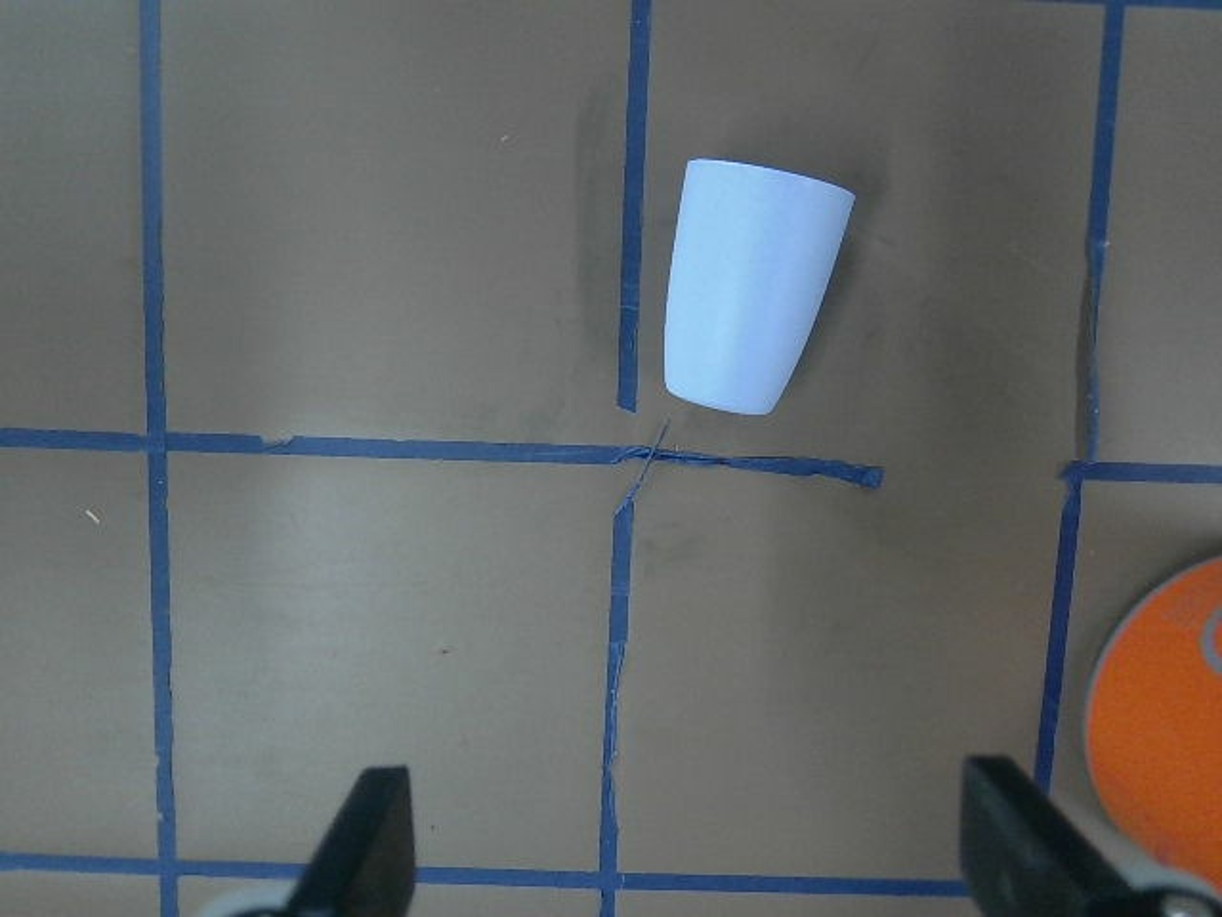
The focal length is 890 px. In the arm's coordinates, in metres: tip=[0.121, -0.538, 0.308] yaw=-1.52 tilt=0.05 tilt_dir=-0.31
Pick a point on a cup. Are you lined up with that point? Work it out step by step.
Cup: at (760, 230)
Where the gripper would land: (633, 536)
Error right in the image ≈ 0.056 m
Error up in the image ≈ 0.143 m
Image right, in the arm's axes = (cos(yaw), sin(yaw)) = (cos(-1.52), sin(-1.52)) = (0.051, -0.999)
Image up, in the arm's axes = (-sin(yaw), cos(yaw)) = (0.999, 0.051)
Move = error right × image right + error up × image up = 0.056 × (0.051, -0.999) + 0.143 × (0.999, 0.051) = (0.146, -0.049) m
Goal = tip + move = (0.121, -0.538) + (0.146, -0.049) = (0.267, -0.587) m
Distance to move = √(0.146² + (-0.049)²) = 0.154 m
Lined up (within 0.02 m)? 0.154 ≥ 0.02, so no
